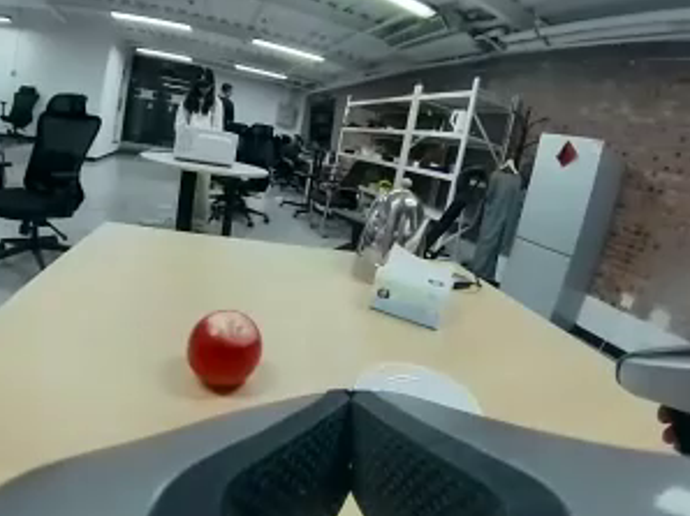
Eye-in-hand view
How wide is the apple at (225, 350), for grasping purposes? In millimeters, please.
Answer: 74 millimeters
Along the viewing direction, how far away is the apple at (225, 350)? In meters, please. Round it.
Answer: 0.32 meters
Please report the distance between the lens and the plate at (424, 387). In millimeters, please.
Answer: 402 millimeters
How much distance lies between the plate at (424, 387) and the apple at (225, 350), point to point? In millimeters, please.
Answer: 243 millimeters
